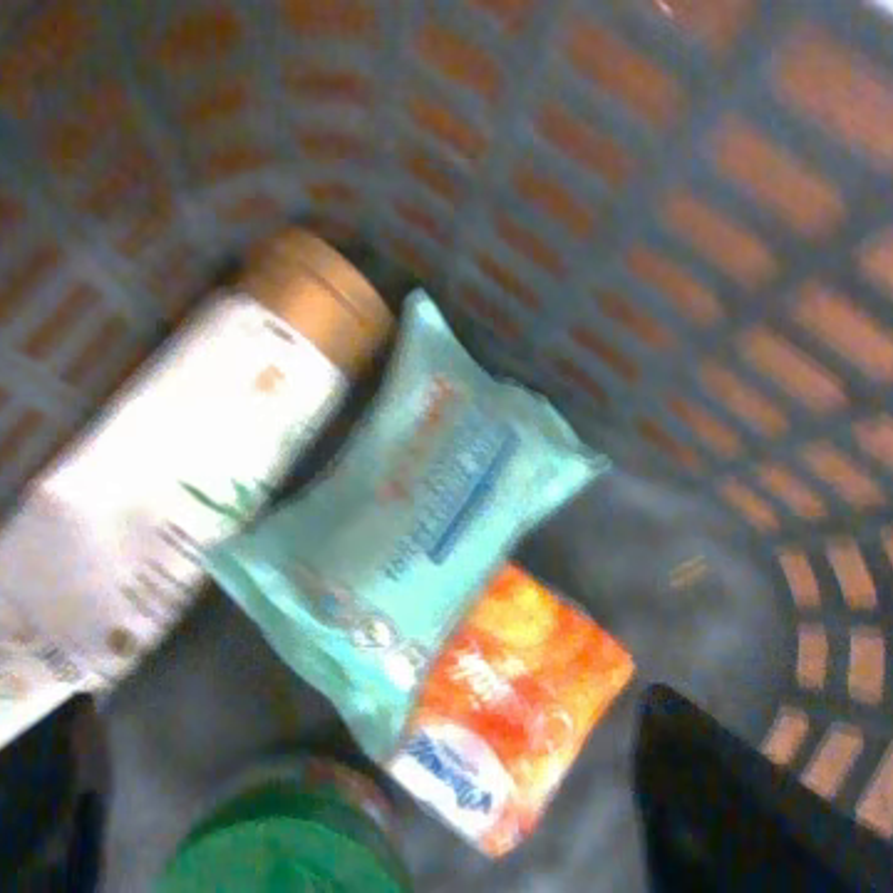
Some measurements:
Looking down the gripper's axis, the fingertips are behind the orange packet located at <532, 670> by 5 inches.
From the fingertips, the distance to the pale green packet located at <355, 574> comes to 5 inches.
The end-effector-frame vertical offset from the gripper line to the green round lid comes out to 3 inches down.
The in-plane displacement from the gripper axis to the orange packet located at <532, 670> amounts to 2 inches right and 4 inches down.
